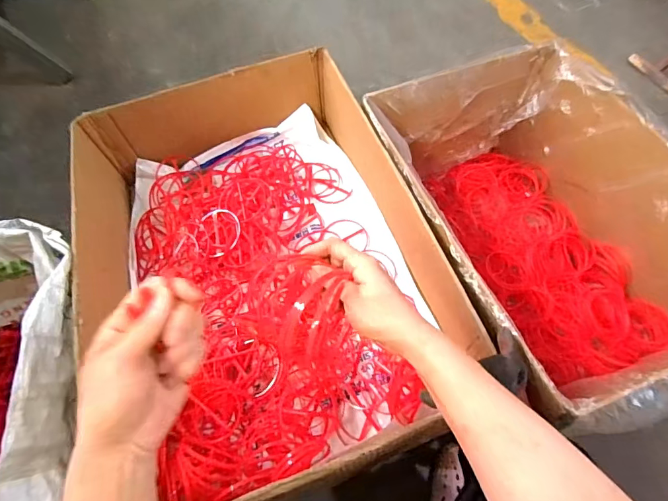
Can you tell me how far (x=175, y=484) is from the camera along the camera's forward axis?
0.557 meters

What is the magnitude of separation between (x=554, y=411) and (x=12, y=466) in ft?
1.986

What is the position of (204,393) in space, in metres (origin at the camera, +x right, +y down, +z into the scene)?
(-0.187, 0.204, 0.639)

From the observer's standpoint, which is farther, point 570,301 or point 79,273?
point 570,301

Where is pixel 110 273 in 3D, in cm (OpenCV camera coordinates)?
(-34.9, 3.4, 67.8)

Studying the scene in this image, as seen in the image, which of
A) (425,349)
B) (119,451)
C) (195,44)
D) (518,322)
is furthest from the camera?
(195,44)

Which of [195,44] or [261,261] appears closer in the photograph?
[261,261]

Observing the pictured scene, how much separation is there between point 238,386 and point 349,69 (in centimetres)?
100.1

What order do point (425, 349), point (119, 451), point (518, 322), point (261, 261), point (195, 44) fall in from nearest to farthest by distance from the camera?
point (119, 451), point (425, 349), point (261, 261), point (518, 322), point (195, 44)

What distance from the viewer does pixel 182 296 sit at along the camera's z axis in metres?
0.321

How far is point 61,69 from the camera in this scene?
45.96 inches

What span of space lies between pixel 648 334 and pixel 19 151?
57.73 inches

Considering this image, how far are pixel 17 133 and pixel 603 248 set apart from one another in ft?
4.575

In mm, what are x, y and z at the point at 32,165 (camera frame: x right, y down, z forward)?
(-751, -214, 1064)

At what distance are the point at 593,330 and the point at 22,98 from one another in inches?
56.93

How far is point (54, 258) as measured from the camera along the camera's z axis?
2.016 feet

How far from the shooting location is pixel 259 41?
1337mm

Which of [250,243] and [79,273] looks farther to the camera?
[250,243]

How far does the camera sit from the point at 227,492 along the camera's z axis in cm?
59.0

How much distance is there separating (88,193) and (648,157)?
0.935 m

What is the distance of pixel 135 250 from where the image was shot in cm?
79.2

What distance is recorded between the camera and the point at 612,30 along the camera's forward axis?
1.313 meters

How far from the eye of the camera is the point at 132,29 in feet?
4.197
